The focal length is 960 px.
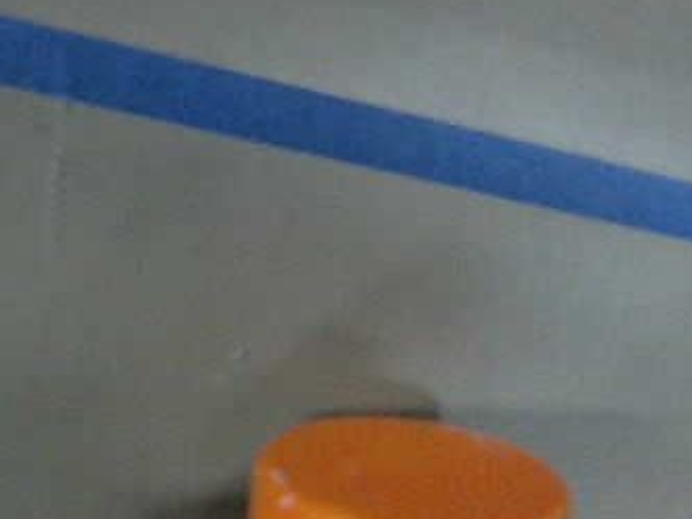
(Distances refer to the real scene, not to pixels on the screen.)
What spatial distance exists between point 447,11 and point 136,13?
51 millimetres

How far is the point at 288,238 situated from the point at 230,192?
0.012 metres

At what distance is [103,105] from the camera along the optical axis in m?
0.145

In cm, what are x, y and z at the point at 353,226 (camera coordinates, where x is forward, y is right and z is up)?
(16.1, 0.1, 0.6)

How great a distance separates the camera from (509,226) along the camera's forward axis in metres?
0.169

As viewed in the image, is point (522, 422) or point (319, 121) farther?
point (522, 422)

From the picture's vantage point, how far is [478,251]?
0.553ft

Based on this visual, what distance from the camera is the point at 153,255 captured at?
0.498ft

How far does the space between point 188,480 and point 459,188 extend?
67 millimetres

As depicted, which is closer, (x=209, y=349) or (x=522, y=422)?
(x=209, y=349)

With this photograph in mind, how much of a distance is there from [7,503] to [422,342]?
0.073 meters

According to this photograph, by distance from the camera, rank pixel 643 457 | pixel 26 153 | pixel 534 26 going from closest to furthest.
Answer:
pixel 26 153 < pixel 534 26 < pixel 643 457

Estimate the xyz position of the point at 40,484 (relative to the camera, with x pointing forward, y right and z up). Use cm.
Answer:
(15.3, -4.9, -3.6)

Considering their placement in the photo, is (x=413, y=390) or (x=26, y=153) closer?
(x=26, y=153)

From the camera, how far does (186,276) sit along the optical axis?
0.506 feet

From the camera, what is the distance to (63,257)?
14.8cm

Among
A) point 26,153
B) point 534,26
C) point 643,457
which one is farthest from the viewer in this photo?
point 643,457

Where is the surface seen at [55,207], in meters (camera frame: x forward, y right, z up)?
(0.146, -0.045, 0.008)

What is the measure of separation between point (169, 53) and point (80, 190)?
0.084ft

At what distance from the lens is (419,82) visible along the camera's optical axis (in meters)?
0.160

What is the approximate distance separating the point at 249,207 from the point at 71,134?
0.030m

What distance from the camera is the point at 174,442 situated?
159 millimetres

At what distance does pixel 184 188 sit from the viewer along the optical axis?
5.96 inches
